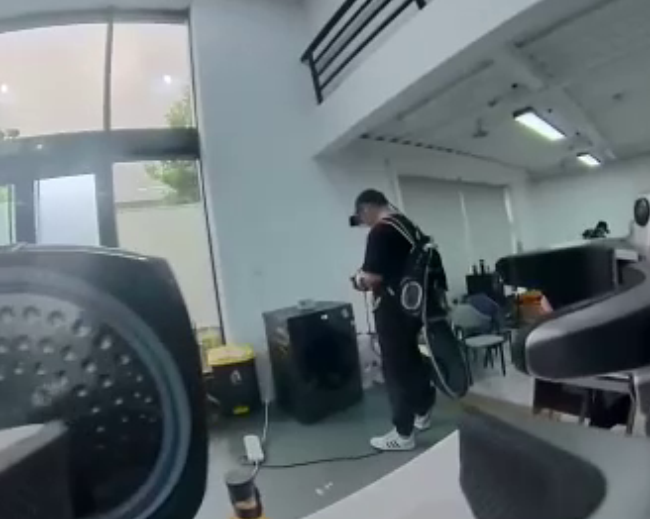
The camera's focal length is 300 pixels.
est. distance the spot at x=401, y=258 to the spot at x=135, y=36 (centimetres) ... 360
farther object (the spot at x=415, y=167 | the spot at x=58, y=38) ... spot at x=415, y=167
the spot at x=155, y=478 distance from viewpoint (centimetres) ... 18
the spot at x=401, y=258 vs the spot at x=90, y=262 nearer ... spot at x=90, y=262
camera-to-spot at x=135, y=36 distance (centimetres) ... 247
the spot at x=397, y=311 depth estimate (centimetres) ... 163
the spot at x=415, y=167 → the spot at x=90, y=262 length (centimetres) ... 426
